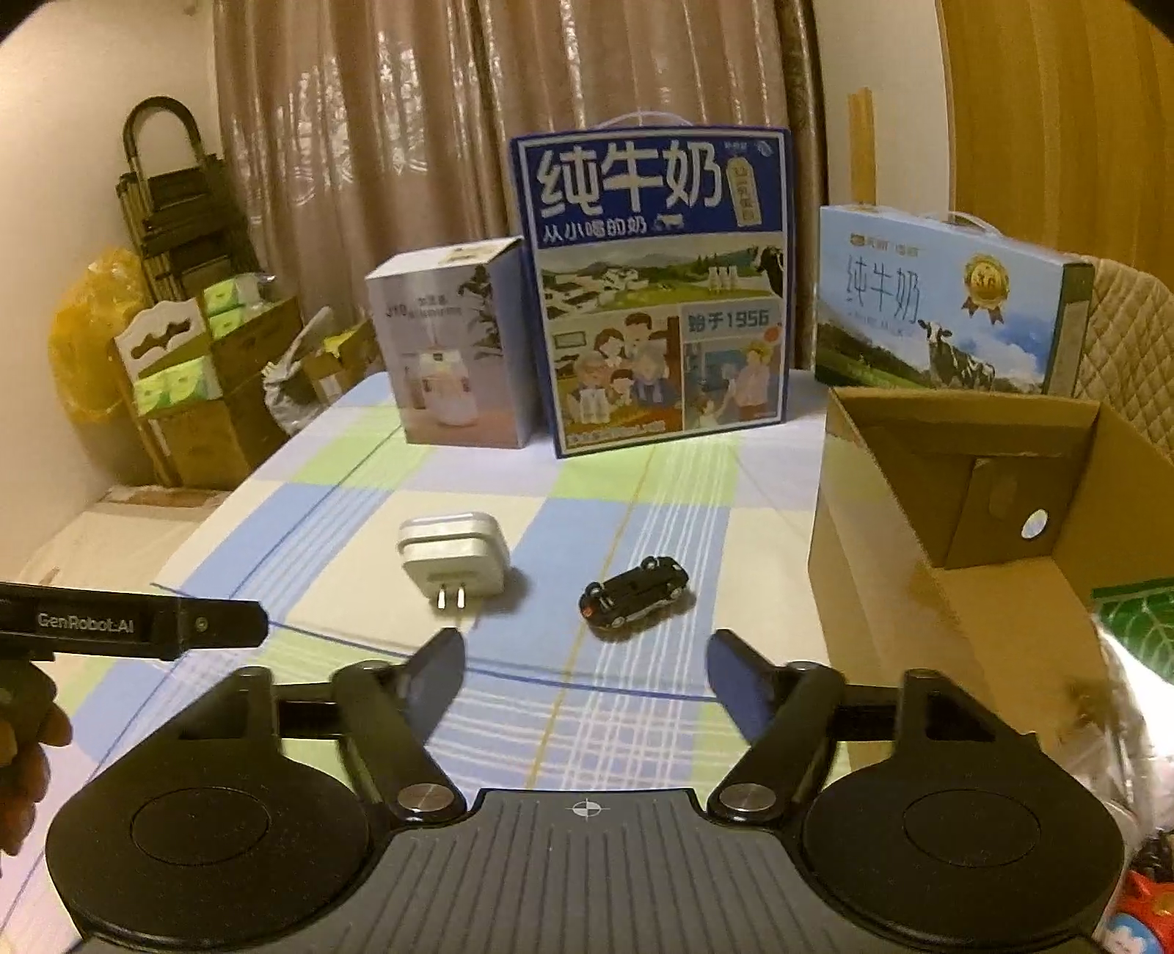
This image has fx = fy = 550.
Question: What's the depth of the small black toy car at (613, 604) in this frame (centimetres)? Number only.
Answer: 31.2

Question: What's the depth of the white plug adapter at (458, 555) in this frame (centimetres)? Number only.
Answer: 31.2

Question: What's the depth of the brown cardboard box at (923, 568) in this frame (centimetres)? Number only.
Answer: 15.1

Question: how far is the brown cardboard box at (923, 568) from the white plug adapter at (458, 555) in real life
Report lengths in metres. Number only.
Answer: 0.241

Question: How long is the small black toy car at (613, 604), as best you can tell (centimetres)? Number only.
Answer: 6.5

